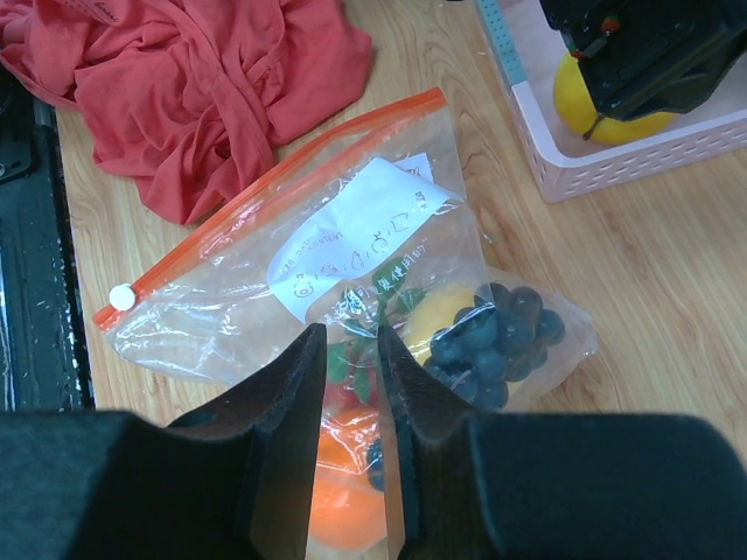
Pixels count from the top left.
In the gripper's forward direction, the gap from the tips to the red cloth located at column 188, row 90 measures 29 cm.
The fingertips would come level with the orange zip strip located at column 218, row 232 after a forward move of 11 cm.
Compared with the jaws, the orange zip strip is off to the left.
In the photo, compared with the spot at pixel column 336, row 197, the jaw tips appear lower.
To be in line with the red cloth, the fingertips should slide 15 cm to the left.
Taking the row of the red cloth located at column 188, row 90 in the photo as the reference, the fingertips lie below it.
